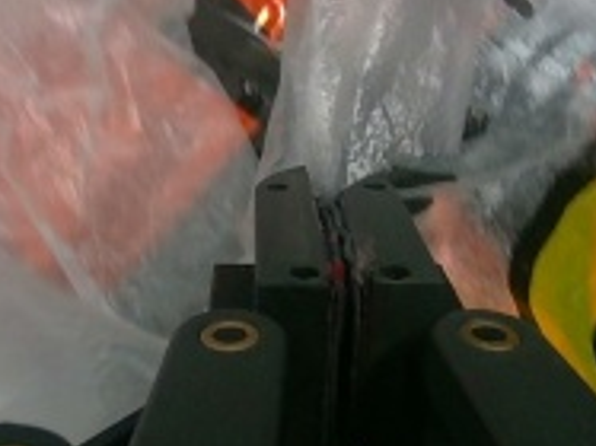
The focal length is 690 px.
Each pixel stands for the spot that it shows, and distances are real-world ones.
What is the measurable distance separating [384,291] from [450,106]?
5.8cm

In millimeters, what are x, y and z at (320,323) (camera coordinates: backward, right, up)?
(-80, 2, -11)

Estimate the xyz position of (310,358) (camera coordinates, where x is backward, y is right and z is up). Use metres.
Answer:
(-0.081, 0.001, -0.016)

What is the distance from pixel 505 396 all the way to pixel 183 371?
0.099ft

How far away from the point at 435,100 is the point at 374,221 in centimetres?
4.1

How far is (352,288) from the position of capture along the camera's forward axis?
8.5cm

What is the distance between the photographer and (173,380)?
0.216 ft

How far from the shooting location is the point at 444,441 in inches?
2.98

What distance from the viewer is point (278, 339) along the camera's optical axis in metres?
0.072

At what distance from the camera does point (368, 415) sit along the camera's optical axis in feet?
0.270

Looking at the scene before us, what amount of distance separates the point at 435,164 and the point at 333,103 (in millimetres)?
20

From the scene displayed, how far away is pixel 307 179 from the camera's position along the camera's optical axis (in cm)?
11.2

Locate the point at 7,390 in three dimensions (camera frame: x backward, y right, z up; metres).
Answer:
(-0.166, -0.071, -0.041)

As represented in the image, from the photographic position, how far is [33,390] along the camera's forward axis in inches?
6.56

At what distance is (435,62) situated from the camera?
0.422 feet

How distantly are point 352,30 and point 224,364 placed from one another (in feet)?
0.244

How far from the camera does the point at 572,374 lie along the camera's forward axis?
6.8cm
